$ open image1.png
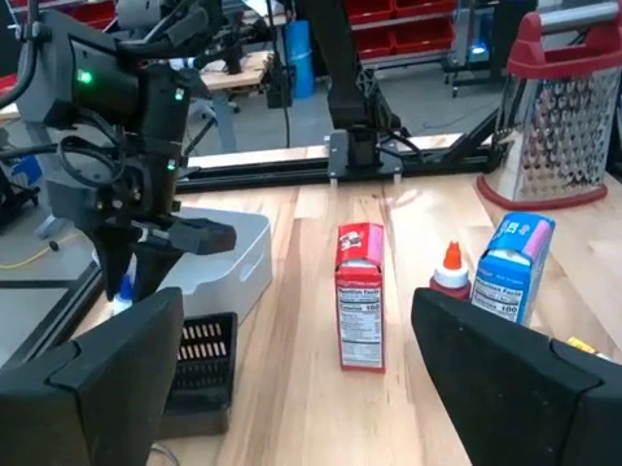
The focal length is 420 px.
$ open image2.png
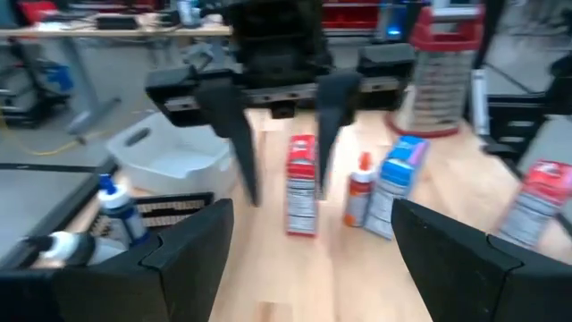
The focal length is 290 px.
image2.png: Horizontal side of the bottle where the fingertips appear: right
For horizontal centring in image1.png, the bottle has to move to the left.
